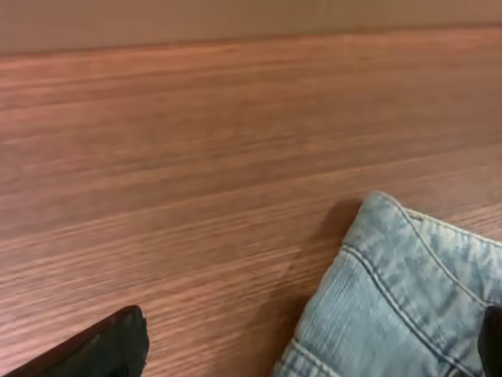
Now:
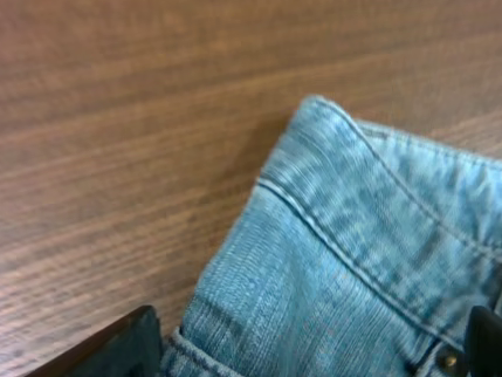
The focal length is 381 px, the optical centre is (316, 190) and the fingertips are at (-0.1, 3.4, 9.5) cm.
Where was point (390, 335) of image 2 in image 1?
[420, 360]
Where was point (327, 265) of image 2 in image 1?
[382, 307]
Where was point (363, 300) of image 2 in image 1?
[404, 334]
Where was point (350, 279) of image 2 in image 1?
[396, 318]
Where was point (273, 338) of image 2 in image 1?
[350, 353]
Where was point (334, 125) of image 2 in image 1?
[393, 213]
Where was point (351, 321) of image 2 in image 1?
[395, 348]
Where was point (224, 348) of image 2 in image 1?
[322, 355]
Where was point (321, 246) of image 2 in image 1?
[379, 294]
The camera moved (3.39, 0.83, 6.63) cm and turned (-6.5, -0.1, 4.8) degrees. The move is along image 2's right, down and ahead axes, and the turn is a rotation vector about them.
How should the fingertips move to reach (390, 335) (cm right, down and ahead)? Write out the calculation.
Match in image 1: (420, 360)
Lens distortion: small
Without the rotation = (420, 360) rotated by (6.5, 0.1, -4.8) degrees = (428, 302)
Shift in x = 428 - 390 = 38 px
Pixels from centre = 428 - 316 = 112 px
Depth = (focal length · move right - pixels from centre · move ahead) / shift = (381 · 3.39 - 112 · 6.63) / 38 = (1291.59 - 742.56) / 38 = 549.03 / 38 = 14.4 cm
Right of the camera = (x - centre x) · depth / focal length = (390 - 316) · 14.4 / 381 = 2.8 cm
Down from the camera = (y - centre y) · depth / focal length = (335 - 190) · 14.4 / 381 = 5.5 cm
Offset = (right, down, depth) - fingertips = (2.8, 5.5, 14.4) - (-0.1, 3.4, 9.5) = (2.9, 2.1, 4.9) cm
Between the fingers? no
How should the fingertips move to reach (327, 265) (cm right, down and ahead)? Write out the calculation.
Match in image 1: (382, 307)
Lens distortion: small
Without the rotation = (382, 307) rotated by (6.5, 0.1, -4.8) degrees = (388, 255)
Shift in x = 388 - 327 = 61 px
Pixels from centre = 388 - 316 = 72 px
Depth = (focal length · move right - pixels from centre · move ahead) / shift = (381 · 3.39 - 72 · 6.63) / 61 = (1291.59 - 477.36) / 61 = 814.23 / 61 = 13.3 cm
Right of the camera = (x - centre x) · depth / focal length = (327 - 316) · 13.3 / 381 = 0.4 cm
Down from the camera = (y - centre y) · depth / focal length = (265 - 190) · 13.3 / 381 = 2.6 cm
Offset = (right, down, depth) - fingertips = (0.4, 2.6, 13.3) - (-0.1, 3.4, 9.5) = (0.5, -0.8, 3.8) cm
Between the fingers? no
